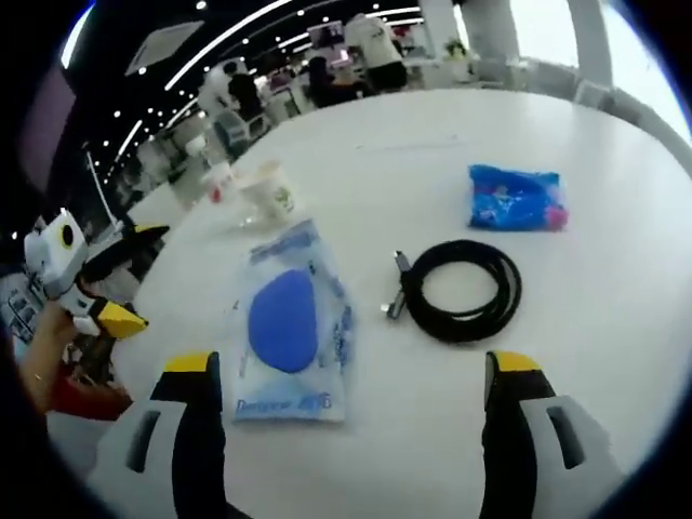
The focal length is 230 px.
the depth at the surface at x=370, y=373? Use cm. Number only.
16.2
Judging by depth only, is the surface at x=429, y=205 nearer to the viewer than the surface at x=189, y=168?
yep
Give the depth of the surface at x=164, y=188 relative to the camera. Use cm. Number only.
145.0
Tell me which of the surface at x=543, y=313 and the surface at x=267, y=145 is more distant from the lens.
surface at x=267, y=145
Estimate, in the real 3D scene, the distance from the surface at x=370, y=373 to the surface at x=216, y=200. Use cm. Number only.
32.7
